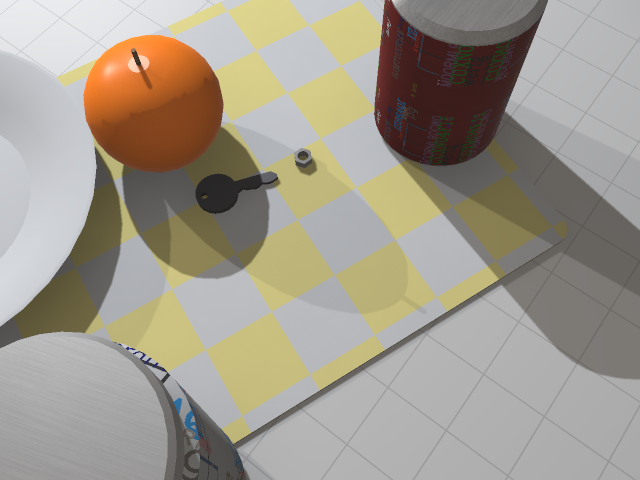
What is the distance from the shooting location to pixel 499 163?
1.269 feet

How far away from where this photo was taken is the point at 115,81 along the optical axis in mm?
333

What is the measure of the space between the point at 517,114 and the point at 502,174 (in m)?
0.05

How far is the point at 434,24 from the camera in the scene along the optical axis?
290 mm

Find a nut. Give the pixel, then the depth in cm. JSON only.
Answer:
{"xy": [300, 154], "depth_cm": 38.9}

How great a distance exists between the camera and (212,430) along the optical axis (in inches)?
9.50

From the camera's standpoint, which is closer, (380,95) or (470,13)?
(470,13)

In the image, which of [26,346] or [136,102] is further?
[136,102]

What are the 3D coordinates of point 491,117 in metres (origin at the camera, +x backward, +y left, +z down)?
(-0.350, -0.090, -0.065)

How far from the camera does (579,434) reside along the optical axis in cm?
32.4

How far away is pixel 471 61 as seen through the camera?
0.30 metres

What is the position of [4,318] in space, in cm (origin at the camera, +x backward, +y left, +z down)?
(-32.7, 15.5, 3.9)

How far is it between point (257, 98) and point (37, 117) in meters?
0.13

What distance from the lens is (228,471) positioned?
0.840ft

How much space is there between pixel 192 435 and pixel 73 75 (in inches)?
11.66

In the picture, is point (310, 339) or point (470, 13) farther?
point (310, 339)

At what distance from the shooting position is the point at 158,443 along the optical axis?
0.18 meters

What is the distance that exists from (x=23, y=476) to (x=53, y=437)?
0.01 m
